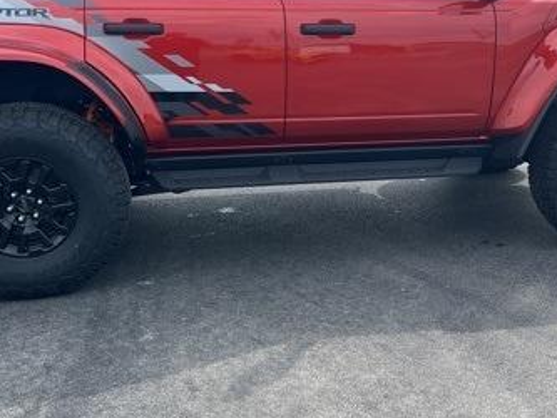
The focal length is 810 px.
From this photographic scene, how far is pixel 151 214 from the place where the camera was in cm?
537

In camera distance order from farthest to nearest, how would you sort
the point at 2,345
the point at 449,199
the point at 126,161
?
the point at 449,199
the point at 126,161
the point at 2,345

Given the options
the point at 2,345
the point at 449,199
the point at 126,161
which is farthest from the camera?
the point at 449,199

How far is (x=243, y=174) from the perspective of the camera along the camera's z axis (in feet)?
13.6

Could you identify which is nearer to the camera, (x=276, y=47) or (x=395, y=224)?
(x=276, y=47)

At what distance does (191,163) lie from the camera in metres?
4.11

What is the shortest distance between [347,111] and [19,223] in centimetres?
168

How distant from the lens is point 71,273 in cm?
397

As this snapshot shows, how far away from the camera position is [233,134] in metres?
4.06

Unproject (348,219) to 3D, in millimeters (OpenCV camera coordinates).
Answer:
(444, 67, 5111)

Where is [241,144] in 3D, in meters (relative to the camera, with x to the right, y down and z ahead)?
(-0.18, -0.33, 4.13)

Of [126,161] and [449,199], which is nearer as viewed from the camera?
[126,161]

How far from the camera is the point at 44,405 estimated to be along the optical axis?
304 centimetres

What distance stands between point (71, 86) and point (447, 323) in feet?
6.98

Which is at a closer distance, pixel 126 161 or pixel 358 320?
pixel 358 320

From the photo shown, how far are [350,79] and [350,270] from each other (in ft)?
3.27

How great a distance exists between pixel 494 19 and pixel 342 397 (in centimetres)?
218

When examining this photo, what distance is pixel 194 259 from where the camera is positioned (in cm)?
450

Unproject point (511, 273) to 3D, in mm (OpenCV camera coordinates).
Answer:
(1189, 329, 4112)

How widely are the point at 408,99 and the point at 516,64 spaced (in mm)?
617

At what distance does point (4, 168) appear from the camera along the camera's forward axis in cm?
388

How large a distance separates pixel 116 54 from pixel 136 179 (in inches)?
30.5

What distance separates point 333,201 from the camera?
5.51 metres
